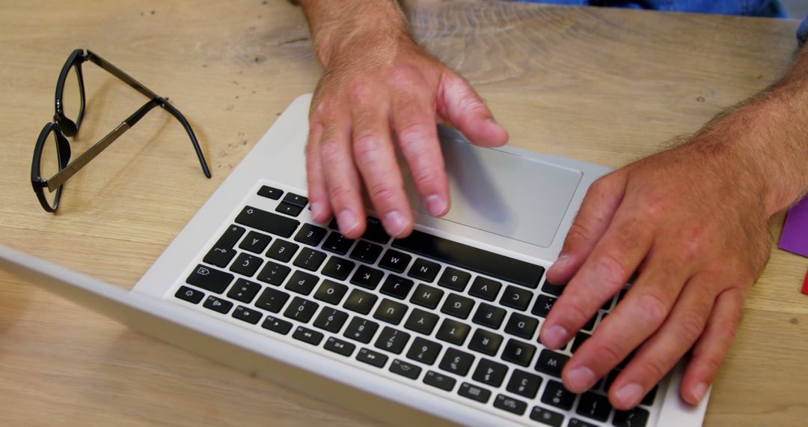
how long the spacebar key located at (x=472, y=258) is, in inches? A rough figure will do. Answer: I'd guess 4 in.
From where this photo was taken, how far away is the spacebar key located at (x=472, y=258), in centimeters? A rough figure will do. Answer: It's roughly 65 cm from the lens.
